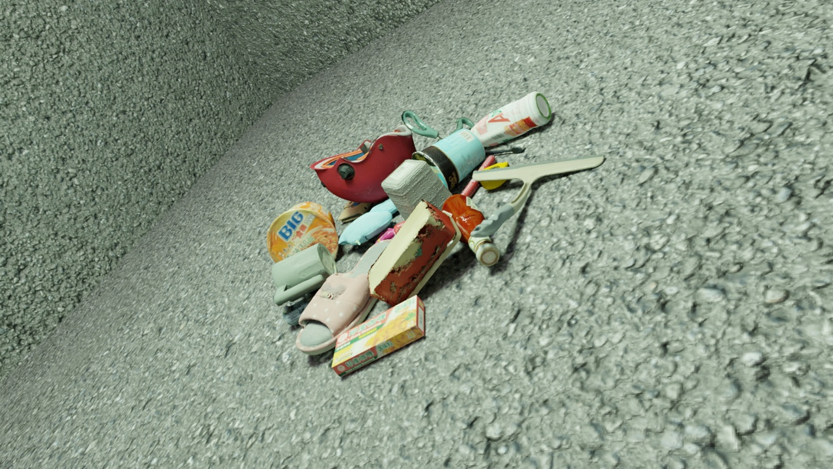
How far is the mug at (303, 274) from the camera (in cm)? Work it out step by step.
Edges: (273, 297), (335, 267)
Real span ≈ 13.3 cm
Span in the image = √((335 - 273)² + (297 - 267)²) = 69 px
Focal length ≈ 600 px
Distance = focal length · real span / span in the image = 600 · 13.3 / 69 = 115.7 cm
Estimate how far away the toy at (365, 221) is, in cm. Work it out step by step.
Edges: (339, 244), (396, 207)
Real span ≈ 14.2 cm
Span in the image = √((396 - 339)² + (244 - 207)²) = 68 px
Distance = focal length · real span / span in the image = 600 · 14.2 / 68 = 125.3 cm
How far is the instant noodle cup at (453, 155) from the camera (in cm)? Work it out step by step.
Edges: (413, 158), (484, 151)
Real span ≈ 14.5 cm
Span in the image = √((484 - 413)² + (158 - 151)²) = 71 px
Distance = focal length · real span / span in the image = 600 · 14.5 / 71 = 122.5 cm
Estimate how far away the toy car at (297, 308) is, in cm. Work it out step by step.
Edges: (313, 292), (295, 326)
Real span ≈ 7.5 cm
Span in the image = √((313 - 295)² + (326 - 292)²) = 38 px
Distance = focal length · real span / span in the image = 600 · 7.5 / 38 = 118.4 cm
